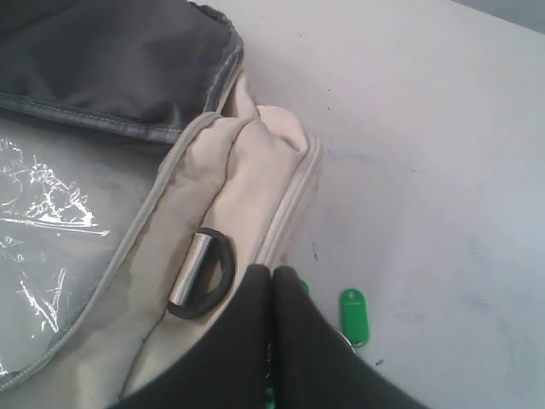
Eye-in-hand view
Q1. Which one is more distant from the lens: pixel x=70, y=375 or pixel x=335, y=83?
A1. Pixel x=335, y=83

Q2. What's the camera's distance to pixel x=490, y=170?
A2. 43.4 centimeters

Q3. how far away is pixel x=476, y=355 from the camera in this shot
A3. 36.5 centimeters

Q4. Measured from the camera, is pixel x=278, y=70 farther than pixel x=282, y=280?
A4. Yes

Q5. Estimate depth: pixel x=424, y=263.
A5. 39.1 centimeters

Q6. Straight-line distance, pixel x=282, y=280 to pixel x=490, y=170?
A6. 39.7 centimeters

